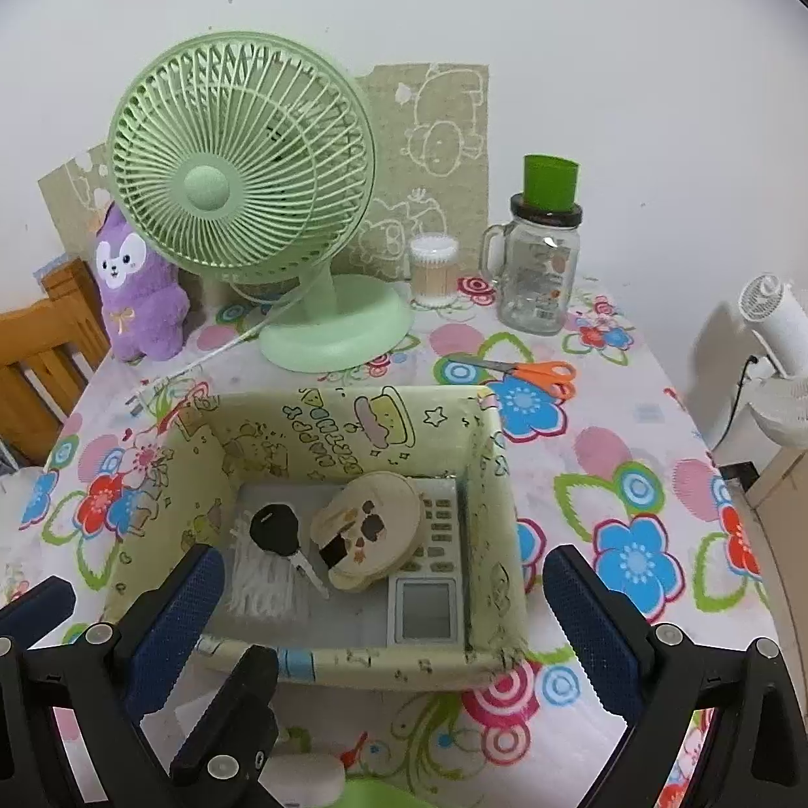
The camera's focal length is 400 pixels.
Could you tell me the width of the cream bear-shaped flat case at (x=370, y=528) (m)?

0.074 m

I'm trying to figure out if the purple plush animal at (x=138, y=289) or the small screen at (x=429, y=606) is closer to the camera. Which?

the small screen

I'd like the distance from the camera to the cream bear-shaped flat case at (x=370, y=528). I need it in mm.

246 mm

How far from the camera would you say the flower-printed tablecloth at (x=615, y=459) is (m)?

0.297 m

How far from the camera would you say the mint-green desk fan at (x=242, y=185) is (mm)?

214 mm

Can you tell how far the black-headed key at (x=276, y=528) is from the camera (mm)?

241 mm

